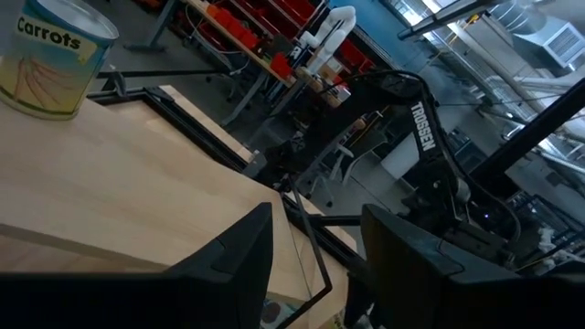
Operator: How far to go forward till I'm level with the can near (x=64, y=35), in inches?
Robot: About 6.7 inches
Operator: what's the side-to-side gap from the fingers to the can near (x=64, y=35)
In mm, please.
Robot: Left 202 millimeters
